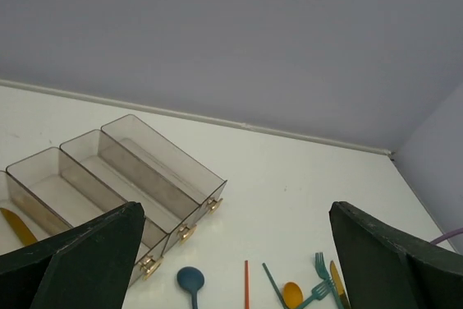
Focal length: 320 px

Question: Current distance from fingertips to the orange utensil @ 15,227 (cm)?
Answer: 42.3

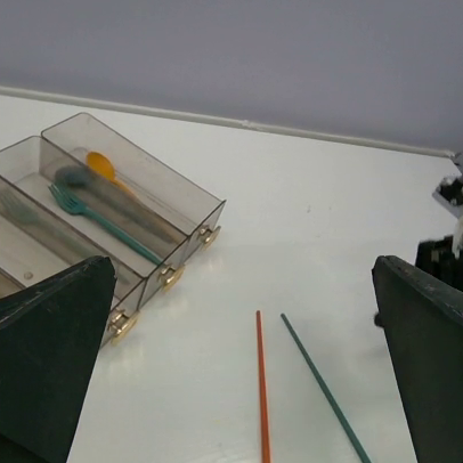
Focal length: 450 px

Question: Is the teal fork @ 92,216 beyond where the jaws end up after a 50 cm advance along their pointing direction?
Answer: No.

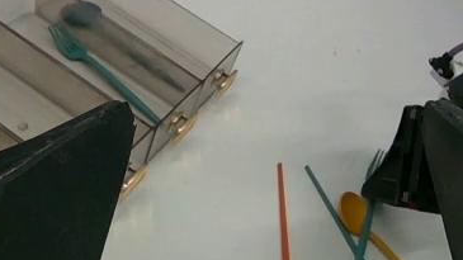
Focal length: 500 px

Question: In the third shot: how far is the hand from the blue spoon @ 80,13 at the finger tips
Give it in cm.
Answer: 44.4

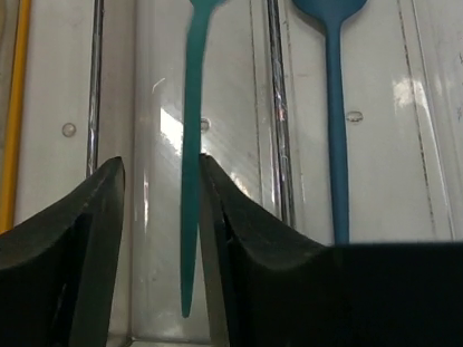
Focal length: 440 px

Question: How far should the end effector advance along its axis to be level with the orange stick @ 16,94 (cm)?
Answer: 9.3

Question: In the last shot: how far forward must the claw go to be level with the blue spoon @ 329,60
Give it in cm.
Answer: 8.3

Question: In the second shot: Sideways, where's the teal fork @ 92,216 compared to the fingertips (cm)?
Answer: left by 19.7

